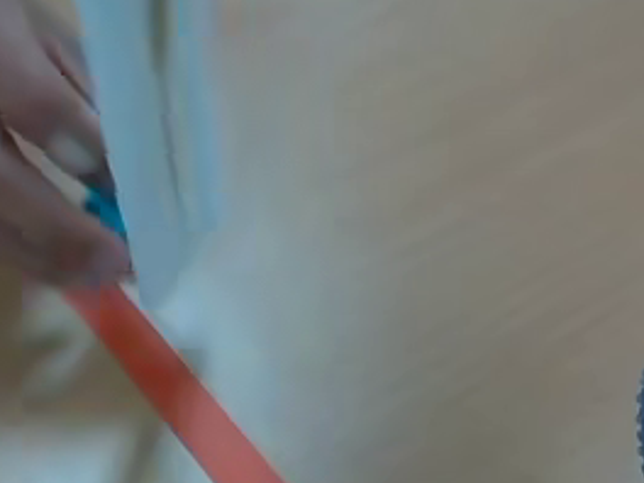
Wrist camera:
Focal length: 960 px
> Quick one: depth of the surface at (586,362)?
14.1 inches.
> Is the surface at (42,464) nearer the camera than the surface at (345,57) is? (yes/no)
Yes.
> Which is the far one, the surface at (432,313) or the surface at (247,474)?
The surface at (432,313).
> I need to know: is the surface at (225,47) over 40 inches from the camera? (yes/no)
No.
> Report the depth value at the surface at (103,211).
11.6 inches.
> Quick check: how far is the surface at (103,211) from the surface at (225,47)?
6.4 inches.
